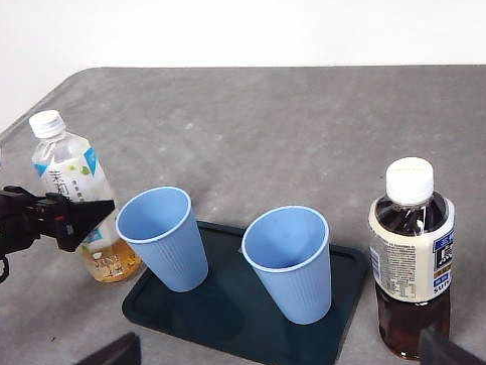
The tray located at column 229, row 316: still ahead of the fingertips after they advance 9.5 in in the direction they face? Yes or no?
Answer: Yes.
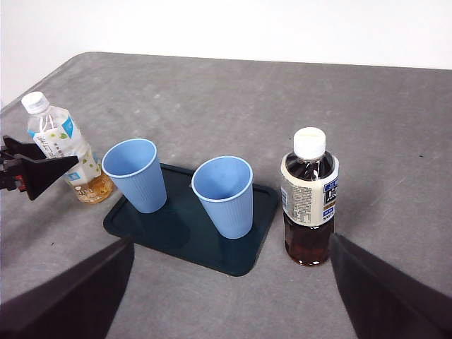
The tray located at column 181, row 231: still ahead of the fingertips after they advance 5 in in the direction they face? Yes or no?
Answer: Yes.
